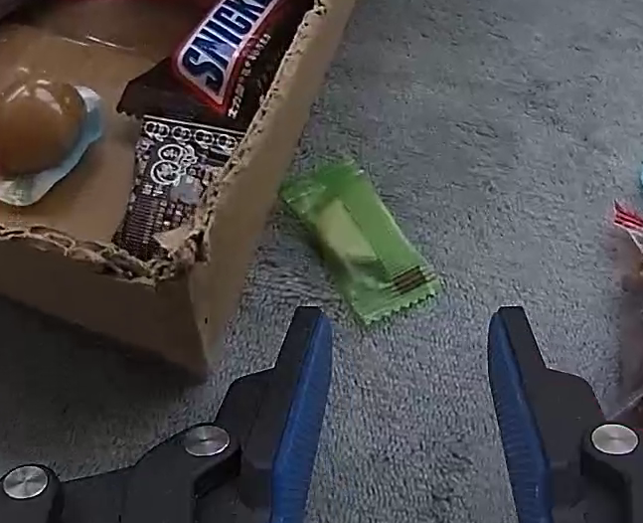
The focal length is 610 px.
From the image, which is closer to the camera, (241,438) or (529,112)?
(241,438)

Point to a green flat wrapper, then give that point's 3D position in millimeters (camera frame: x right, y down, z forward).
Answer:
(363, 248), at (11, -3, 156)

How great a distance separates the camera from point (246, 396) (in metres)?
0.10

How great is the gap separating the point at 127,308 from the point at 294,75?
0.05 metres

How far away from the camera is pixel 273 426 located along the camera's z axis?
8.6 centimetres

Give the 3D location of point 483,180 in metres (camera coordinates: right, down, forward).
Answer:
(0.047, -0.023, 0.174)

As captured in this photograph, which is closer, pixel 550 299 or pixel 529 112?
pixel 550 299

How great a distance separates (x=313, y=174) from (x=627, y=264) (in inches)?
3.76

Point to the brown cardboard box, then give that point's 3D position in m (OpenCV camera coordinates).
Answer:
[263,143], at (-0.010, -0.019, 0.100)

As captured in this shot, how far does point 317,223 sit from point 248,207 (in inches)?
1.81

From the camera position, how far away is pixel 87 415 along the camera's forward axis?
133 millimetres

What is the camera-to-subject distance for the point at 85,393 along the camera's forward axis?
135 mm

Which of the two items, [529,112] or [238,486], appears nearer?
[238,486]

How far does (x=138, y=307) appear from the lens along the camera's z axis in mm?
99

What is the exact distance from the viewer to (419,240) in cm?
16.3

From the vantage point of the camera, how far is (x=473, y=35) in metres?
0.20

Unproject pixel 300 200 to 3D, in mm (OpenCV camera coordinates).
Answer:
(-6, -16, 162)

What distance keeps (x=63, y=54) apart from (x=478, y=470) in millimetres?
167

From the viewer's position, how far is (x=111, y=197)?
153 millimetres
